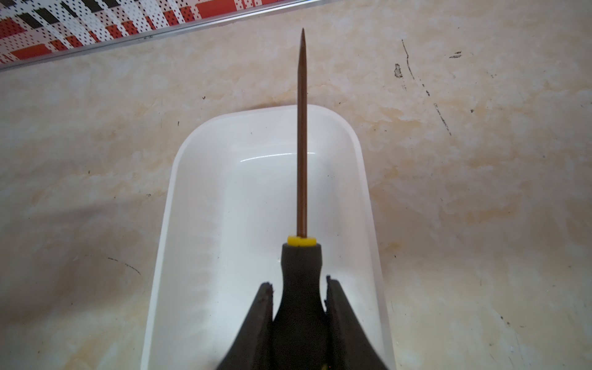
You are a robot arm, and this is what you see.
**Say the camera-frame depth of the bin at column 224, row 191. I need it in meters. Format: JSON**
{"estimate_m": 0.233}

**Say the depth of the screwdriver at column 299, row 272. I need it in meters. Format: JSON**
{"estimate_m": 0.089}

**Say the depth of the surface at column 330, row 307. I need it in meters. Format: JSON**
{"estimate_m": 0.073}

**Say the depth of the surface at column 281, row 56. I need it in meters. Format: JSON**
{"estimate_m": 0.301}

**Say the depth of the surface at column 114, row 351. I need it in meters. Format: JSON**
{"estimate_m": 0.204}

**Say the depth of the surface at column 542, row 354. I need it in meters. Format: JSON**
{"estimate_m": 0.166}

